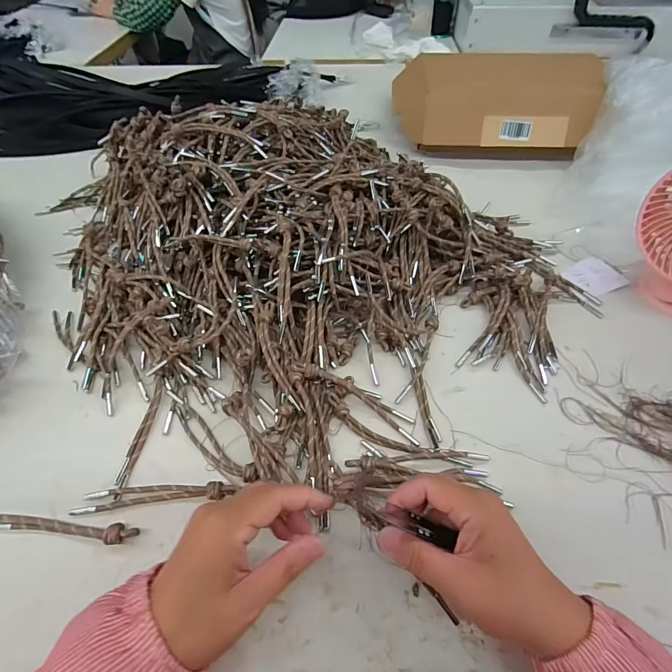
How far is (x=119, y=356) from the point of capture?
1.410 ft

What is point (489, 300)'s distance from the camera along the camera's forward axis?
472 millimetres

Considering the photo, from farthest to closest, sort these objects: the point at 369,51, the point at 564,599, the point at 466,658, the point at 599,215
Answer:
the point at 369,51
the point at 599,215
the point at 466,658
the point at 564,599

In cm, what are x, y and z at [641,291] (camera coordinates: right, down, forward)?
(39.8, -6.2, 48.3)

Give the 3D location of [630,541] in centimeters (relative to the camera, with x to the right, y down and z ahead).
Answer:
(25.5, 17.5, 34.0)

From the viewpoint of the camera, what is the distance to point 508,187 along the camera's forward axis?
0.631 metres

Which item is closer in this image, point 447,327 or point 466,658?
point 466,658

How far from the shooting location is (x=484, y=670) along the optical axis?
28.8 centimetres

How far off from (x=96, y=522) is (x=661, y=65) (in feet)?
3.170

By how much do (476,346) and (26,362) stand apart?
0.536m

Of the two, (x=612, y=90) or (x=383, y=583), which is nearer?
(x=383, y=583)

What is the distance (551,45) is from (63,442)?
1.375m

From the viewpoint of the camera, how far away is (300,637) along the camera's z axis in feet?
0.988

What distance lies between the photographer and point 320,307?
431 mm

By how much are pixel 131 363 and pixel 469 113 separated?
0.662 metres

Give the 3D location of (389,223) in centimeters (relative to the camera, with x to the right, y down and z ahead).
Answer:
(7.2, -15.7, 49.3)

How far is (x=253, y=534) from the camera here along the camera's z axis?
9.71 inches

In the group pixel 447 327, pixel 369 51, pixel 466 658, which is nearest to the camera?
pixel 466 658

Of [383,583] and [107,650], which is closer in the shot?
[107,650]

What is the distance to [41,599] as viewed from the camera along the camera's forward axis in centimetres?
31.8

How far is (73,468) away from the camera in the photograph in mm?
388

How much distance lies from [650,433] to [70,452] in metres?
0.592

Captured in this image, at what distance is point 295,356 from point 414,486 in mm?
194
